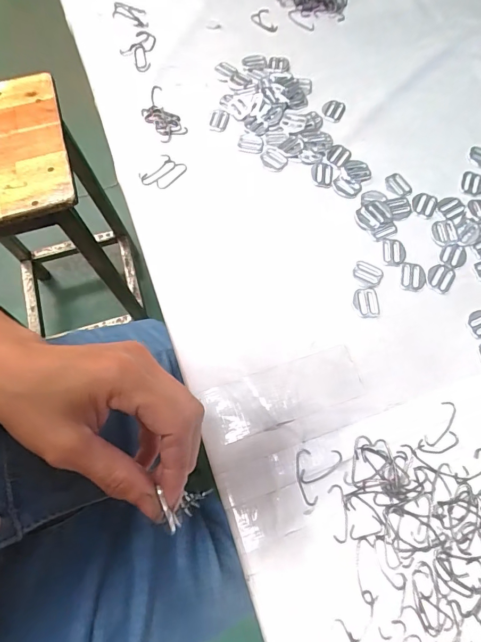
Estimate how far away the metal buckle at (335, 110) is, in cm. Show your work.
Edge pixels: (321, 111), (345, 111)
Actual span ≈ 2.6 cm
Apparent span = 345 - 321 = 24 px
Focal length ≈ 400 px
Distance = focal length * actual span / apparent span = 400 * 2.6 / 24 = 43.3 cm
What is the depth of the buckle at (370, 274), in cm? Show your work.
Edge pixels: (352, 274), (383, 274)
Actual span ≈ 2.9 cm
Apparent span = 383 - 352 = 31 px
Distance = focal length * actual span / apparent span = 400 * 2.9 / 31 = 37.4 cm
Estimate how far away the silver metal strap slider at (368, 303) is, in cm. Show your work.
Edge pixels: (366, 288), (366, 318)
Actual span ≈ 2.7 cm
Apparent span = 318 - 288 = 30 px
Distance = focal length * actual span / apparent span = 400 * 2.7 / 30 = 36.0 cm
